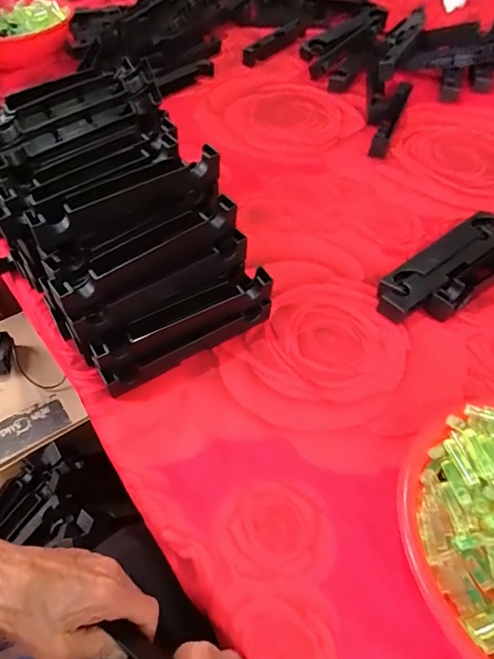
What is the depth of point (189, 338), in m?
0.442
